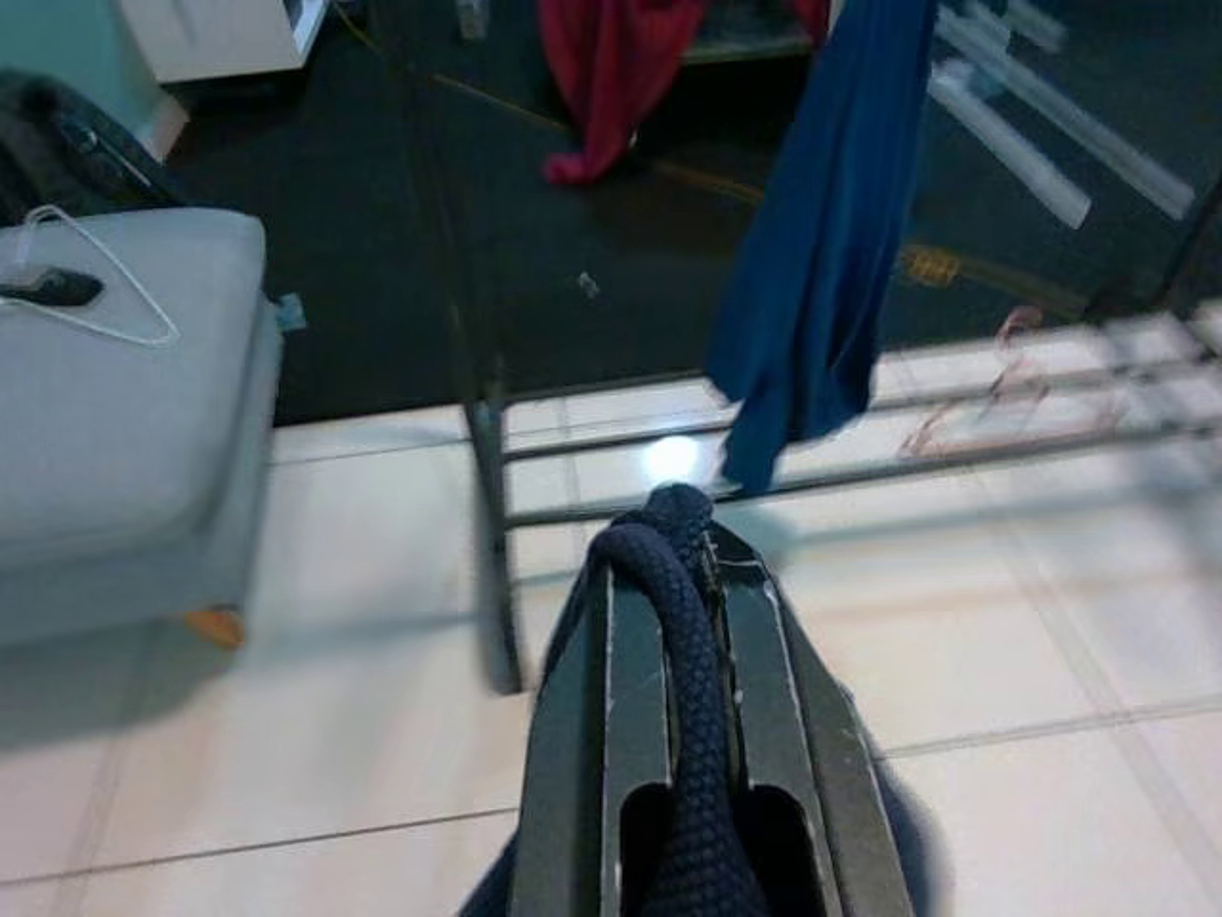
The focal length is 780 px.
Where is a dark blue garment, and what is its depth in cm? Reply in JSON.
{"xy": [795, 335], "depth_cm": 74.1}
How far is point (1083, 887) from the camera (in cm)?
75.0
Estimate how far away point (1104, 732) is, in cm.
85.5
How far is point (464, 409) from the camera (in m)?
0.724
